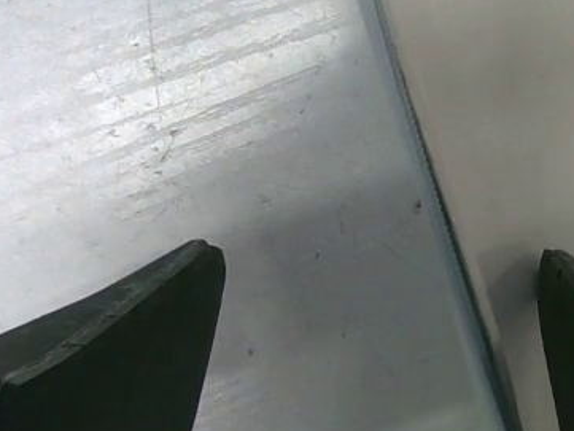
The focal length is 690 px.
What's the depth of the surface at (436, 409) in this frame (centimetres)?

That's 16.8 centimetres.

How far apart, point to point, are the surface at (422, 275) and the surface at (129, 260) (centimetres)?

Straight line: 6.8 centimetres.

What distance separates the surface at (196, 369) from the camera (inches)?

Its depth is about 5.5 inches.

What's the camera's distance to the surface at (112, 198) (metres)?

The camera is 0.164 metres from the surface at (112, 198).

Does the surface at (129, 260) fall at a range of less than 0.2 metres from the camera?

yes

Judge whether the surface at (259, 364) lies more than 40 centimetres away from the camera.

no

